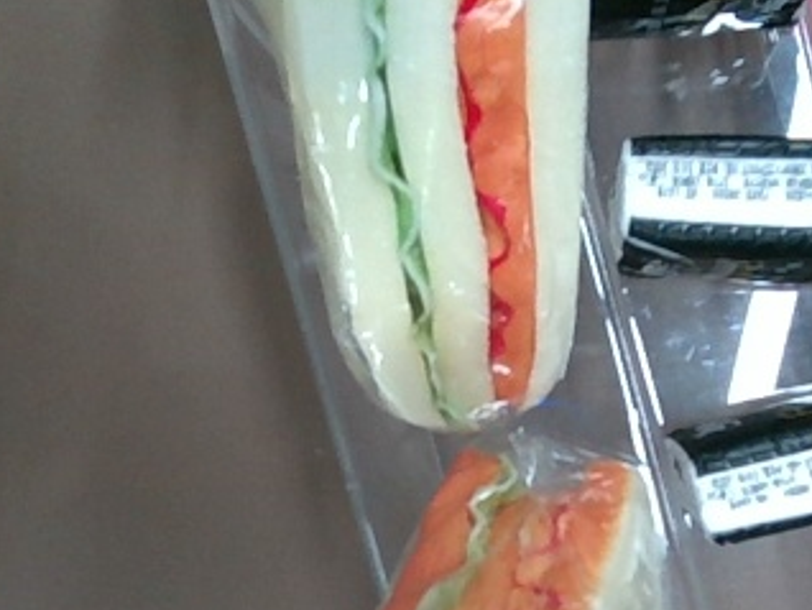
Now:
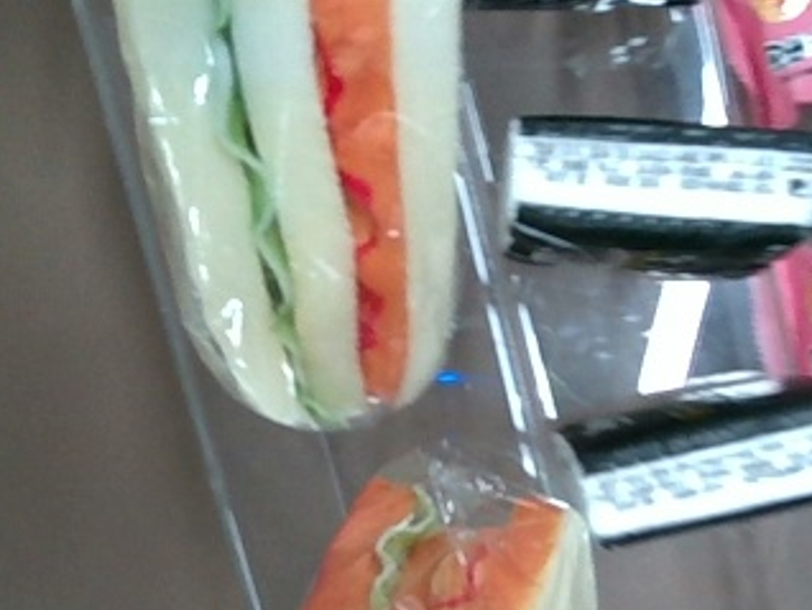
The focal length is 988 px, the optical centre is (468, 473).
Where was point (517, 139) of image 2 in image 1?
[629, 158]
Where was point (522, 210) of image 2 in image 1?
[634, 225]
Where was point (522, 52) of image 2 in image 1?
[624, 78]
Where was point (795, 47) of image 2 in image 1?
out of view
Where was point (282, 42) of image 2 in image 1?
[430, 78]
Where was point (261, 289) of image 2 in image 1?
[404, 302]
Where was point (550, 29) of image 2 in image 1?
[650, 56]
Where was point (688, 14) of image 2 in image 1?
[786, 34]
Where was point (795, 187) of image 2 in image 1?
out of view
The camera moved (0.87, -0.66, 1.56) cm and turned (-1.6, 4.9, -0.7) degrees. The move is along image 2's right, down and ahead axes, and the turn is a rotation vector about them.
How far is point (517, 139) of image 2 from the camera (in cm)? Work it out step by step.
Same point in image 1: (629, 158)
Lens distortion: small
With the camera's turn undone = (629, 158) rotated by (1.6, -4.9, 0.7) degrees = (548, 132)
Shift in x = 548 - 517 = 31 px
Pixels from centre = 548 - 468 = 80 px
Depth = (focal length · move right - pixels from centre · move ahead) / shift = (988 · 0.87 - 80 · 1.56) / 31 = (859.56 - 124.8) / 31 = 734.76 / 31 = 23.7 cm
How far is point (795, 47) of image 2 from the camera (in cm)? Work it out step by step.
Same point in image 1: out of view, so can't triangulate
Estimated depth ≈ 30.0 cm
